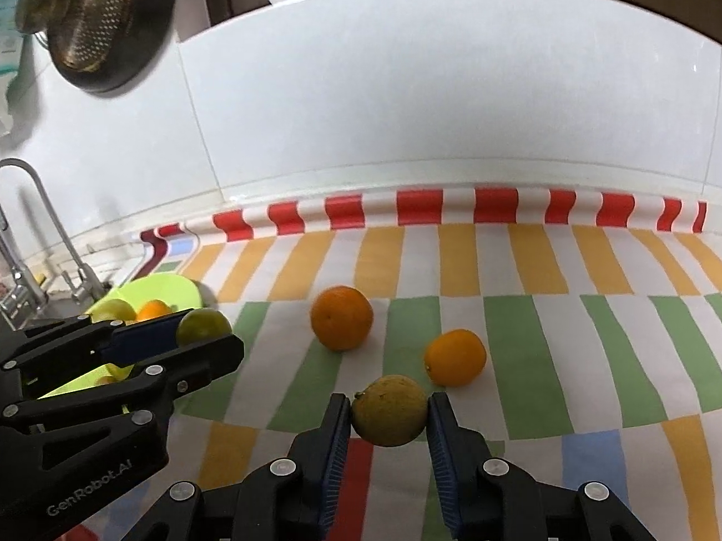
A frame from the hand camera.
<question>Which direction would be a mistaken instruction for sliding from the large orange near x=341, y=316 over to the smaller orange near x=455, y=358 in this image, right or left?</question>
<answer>Left.</answer>
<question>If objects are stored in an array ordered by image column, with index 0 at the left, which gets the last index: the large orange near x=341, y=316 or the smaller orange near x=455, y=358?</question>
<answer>The smaller orange.</answer>
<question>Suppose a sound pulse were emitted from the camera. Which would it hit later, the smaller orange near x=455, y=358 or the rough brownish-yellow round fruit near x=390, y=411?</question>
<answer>The smaller orange.</answer>
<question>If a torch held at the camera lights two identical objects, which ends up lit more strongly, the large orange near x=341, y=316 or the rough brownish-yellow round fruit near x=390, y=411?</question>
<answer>The rough brownish-yellow round fruit.</answer>
